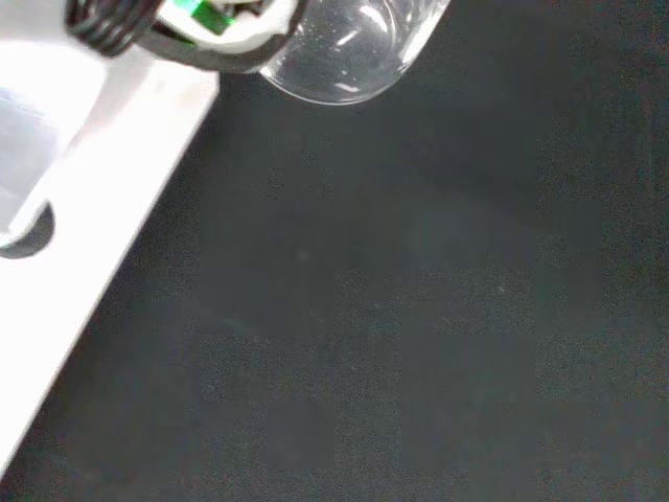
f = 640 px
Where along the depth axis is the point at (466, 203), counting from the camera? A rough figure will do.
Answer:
35 cm, roughly.
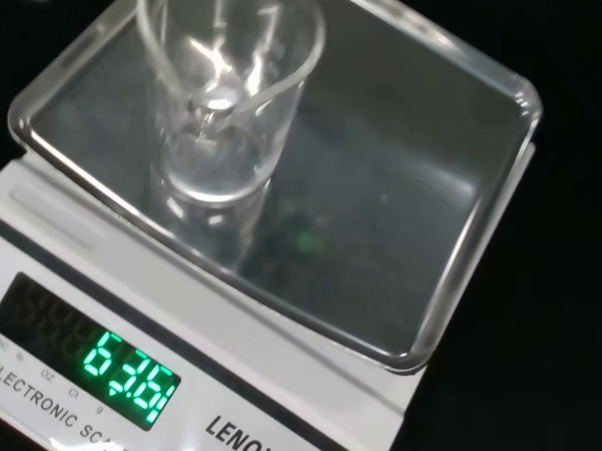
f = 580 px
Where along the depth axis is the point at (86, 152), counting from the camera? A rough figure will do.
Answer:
23 cm, roughly.
